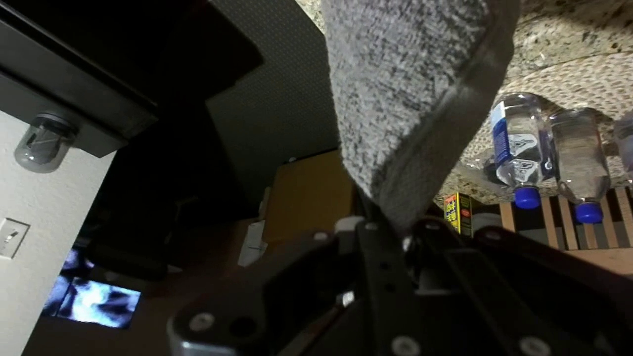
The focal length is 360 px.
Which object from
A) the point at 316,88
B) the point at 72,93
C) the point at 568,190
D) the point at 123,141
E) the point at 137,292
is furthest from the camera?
the point at 137,292

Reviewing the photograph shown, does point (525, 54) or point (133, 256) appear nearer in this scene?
point (525, 54)

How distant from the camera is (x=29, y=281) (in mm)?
1168

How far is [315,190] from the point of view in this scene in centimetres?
230.4

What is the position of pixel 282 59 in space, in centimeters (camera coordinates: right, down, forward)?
(-19.2, -62.9, 190.9)

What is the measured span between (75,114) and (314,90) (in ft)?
4.004

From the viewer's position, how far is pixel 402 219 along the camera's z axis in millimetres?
136

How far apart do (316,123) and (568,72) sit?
1845 millimetres

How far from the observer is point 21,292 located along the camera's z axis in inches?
45.19

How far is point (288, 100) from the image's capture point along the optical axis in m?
2.170

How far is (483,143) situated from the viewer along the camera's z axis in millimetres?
681

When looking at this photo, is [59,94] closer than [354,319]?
No

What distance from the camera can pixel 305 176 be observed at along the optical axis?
2458 millimetres

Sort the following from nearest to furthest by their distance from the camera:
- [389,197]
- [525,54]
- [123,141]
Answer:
[389,197] → [525,54] → [123,141]

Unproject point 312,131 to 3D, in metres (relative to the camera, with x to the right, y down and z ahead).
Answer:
(-0.045, -0.310, 2.388)

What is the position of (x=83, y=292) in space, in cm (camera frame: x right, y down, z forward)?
(-174.1, 84.6, 268.3)

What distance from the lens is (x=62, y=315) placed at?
8.533ft

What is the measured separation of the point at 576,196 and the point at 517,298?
57.5cm

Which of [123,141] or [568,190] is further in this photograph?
[123,141]

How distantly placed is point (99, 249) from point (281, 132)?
4.760ft

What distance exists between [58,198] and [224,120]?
1247 millimetres

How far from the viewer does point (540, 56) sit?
1.661ft

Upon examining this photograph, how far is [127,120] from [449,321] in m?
1.295
